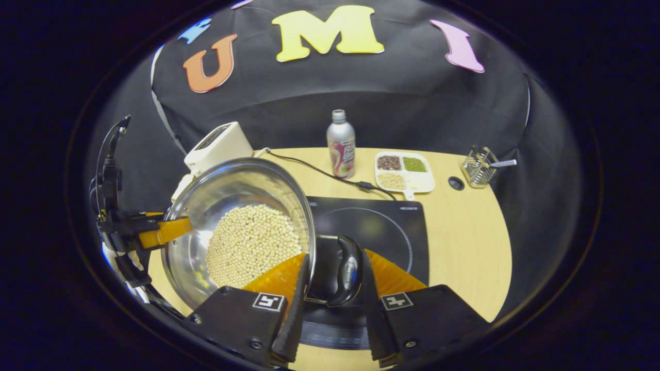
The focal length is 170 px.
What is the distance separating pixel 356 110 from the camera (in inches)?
20.30

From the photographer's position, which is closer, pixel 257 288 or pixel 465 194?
pixel 257 288

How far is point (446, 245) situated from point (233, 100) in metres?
0.870

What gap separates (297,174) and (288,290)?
1.394 ft

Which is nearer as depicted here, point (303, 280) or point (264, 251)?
point (303, 280)

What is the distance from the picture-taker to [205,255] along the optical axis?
0.193 meters

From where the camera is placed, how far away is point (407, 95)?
42.5cm

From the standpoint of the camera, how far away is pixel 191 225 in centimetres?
20.2

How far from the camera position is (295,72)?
16.43 inches

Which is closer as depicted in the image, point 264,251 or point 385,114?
point 264,251

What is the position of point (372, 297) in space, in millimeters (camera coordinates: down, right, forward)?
(67, 23, 71)

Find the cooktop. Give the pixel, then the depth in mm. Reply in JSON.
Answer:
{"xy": [381, 226], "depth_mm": 283}

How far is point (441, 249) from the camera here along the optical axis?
10.21 inches

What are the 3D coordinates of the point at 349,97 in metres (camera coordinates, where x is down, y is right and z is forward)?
(-0.351, 0.062, 0.479)

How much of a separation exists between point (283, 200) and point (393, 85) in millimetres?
521

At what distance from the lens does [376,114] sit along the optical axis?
1.682 ft

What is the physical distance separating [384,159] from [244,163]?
37.7 cm

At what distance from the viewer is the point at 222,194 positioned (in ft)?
0.744
